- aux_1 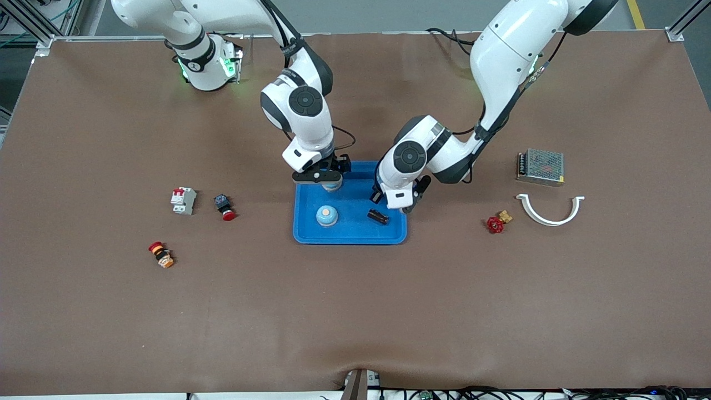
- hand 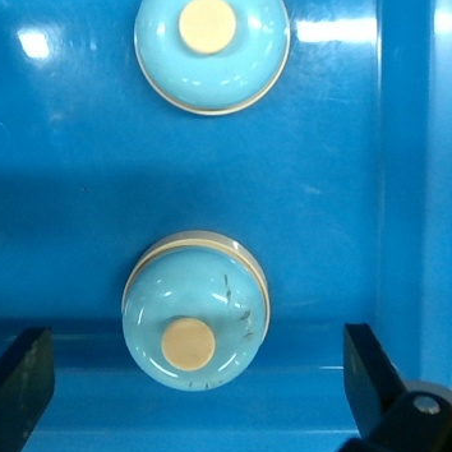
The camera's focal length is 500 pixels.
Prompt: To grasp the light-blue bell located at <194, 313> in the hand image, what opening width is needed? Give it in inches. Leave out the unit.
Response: 2.3

